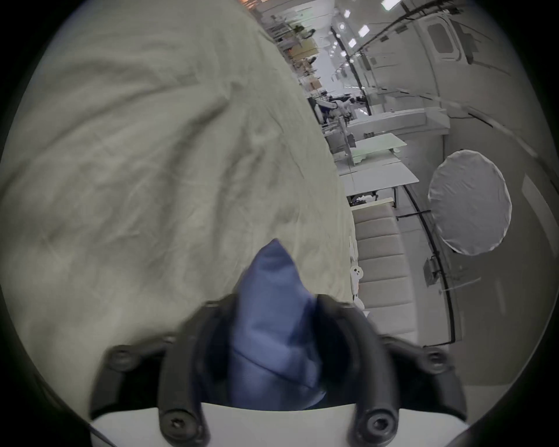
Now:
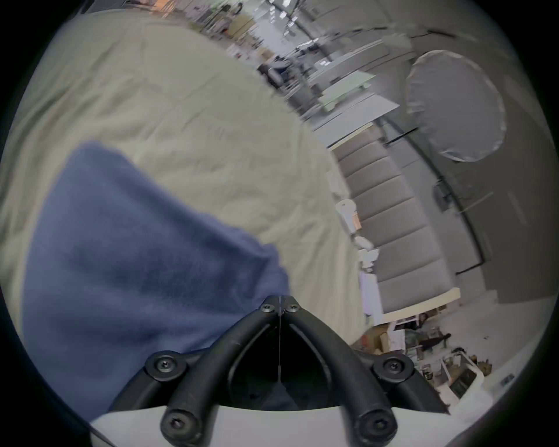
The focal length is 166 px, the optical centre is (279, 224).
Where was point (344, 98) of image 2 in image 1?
[372, 155]
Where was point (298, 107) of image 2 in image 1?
[330, 149]
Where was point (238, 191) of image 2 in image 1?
[324, 269]
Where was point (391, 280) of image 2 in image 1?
hidden
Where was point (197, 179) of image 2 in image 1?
[316, 264]
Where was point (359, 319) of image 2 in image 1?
hidden
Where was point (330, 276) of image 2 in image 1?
hidden
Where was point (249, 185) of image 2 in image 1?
[327, 264]
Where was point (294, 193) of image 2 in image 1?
[337, 264]
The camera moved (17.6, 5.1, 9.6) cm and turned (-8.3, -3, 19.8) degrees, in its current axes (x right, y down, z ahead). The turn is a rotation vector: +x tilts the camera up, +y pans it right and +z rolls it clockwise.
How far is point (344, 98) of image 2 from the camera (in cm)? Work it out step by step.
Same point in image 1: (372, 155)
Lens distortion: too large to triangulate
Depth by eye ≈ 297.2 cm
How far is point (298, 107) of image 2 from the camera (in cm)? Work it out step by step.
Same point in image 1: (330, 149)
Lens distortion: too large to triangulate
Depth by eye ≈ 419.9 cm
